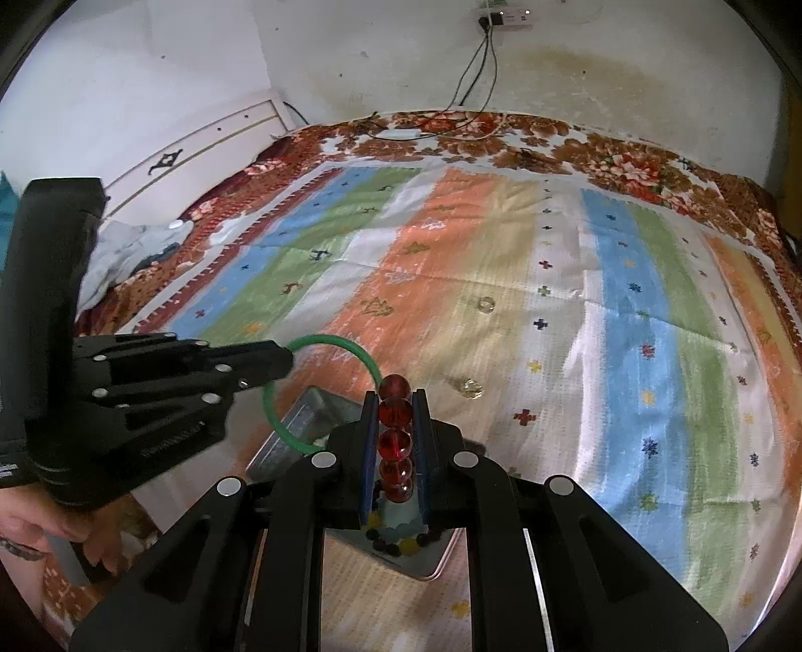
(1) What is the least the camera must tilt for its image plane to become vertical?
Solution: Approximately 47°
